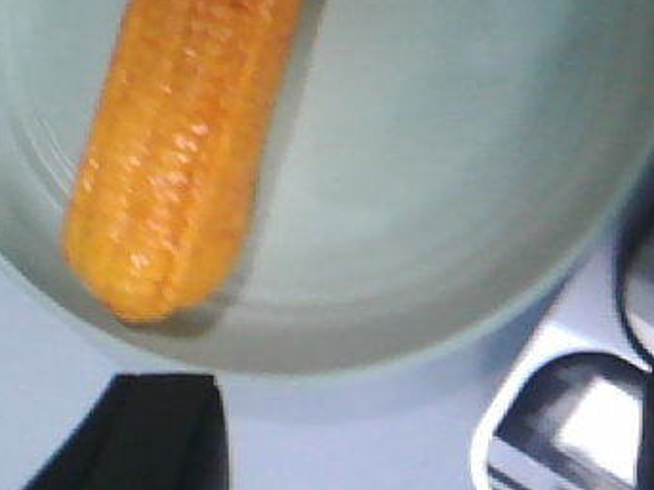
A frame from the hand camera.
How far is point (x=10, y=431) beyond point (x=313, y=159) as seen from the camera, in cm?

Approx. 4.6 centimetres

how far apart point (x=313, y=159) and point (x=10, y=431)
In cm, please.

Approx. 12.6 centimetres

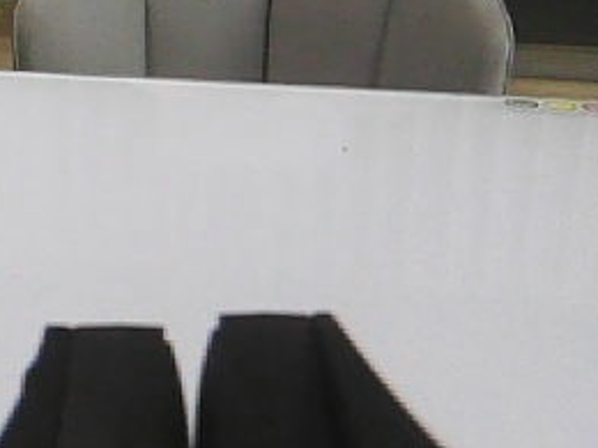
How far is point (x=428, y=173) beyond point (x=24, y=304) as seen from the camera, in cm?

Approx. 18.6 centimetres

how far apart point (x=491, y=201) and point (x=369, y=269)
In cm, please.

Approx. 12.6 centimetres

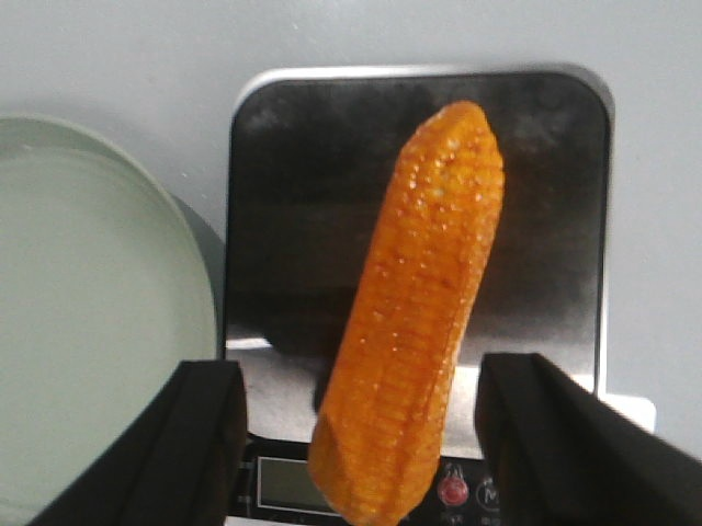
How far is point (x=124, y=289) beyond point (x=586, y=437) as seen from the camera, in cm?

Approx. 17.1 centimetres

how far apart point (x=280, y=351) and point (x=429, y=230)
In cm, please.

Approx. 8.2 centimetres

